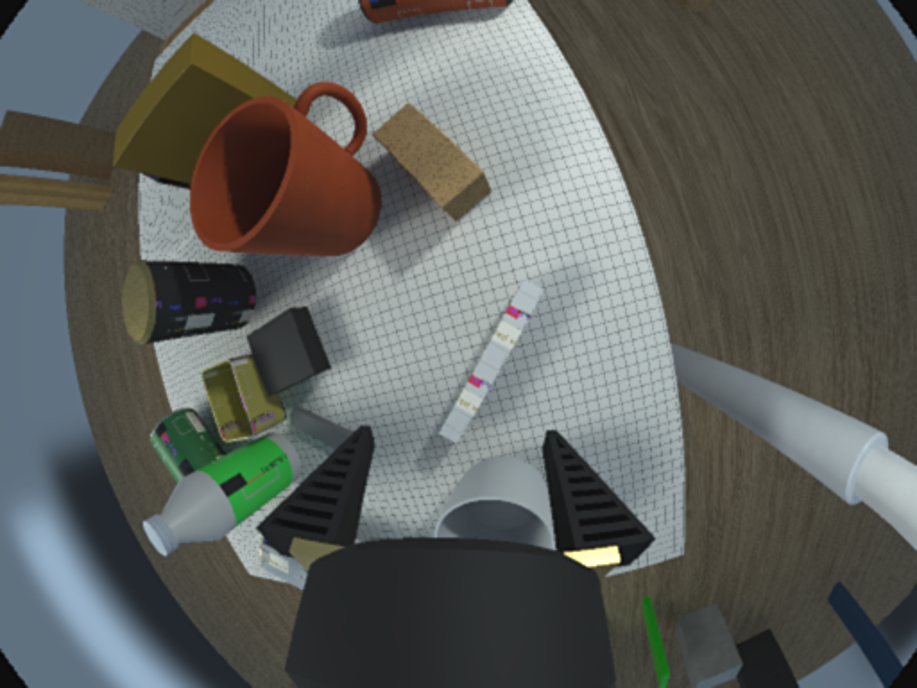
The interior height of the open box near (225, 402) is 46 mm.
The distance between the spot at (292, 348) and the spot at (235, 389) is 114 mm.
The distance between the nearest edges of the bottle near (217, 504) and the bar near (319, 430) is 26 mm.
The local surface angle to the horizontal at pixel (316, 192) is 88 degrees.
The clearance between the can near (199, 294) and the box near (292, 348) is 20 mm.
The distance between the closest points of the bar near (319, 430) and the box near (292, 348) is 18 mm.
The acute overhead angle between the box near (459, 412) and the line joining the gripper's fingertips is 63 degrees.
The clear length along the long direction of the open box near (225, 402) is 69 mm.
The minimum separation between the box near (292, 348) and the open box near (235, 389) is 7 mm.
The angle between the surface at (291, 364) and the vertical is 90 degrees.
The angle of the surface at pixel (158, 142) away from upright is 0 degrees.
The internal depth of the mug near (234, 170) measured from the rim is 114 mm.
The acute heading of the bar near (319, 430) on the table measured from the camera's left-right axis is 16 degrees.
